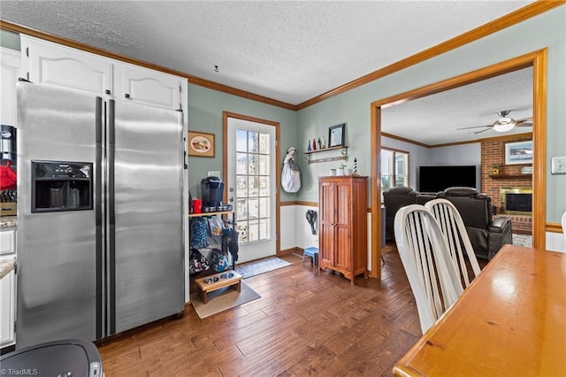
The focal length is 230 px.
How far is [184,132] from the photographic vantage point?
2244 mm

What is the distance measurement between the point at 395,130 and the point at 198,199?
481 centimetres

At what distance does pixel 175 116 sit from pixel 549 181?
297 cm

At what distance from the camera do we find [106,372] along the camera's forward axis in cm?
147

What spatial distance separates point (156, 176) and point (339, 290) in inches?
84.8

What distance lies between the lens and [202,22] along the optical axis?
1.85 metres

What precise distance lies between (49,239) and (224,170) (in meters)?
1.85

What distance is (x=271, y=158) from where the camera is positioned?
3656 mm

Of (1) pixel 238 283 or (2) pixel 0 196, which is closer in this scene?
(2) pixel 0 196

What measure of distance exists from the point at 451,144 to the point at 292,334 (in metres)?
7.68

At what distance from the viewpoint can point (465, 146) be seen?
679 cm

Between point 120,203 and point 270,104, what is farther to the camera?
point 270,104

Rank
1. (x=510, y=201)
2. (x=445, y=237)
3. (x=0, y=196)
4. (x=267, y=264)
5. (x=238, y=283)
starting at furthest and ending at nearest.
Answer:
(x=510, y=201) > (x=267, y=264) > (x=238, y=283) > (x=0, y=196) > (x=445, y=237)

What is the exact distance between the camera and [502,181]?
242 inches

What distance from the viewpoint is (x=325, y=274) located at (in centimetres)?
298

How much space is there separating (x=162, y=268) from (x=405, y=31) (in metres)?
2.88

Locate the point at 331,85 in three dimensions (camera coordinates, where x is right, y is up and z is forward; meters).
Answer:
(0.65, 1.38, 3.11)

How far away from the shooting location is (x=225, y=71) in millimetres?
2672

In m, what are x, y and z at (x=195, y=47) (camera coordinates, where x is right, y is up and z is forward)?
(-0.83, 1.33, 2.19)

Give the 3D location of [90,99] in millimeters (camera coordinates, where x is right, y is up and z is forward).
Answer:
(-1373, 634, 1652)

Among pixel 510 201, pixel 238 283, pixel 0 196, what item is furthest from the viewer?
pixel 510 201

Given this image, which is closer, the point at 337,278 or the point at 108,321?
the point at 108,321

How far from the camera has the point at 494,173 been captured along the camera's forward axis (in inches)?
244
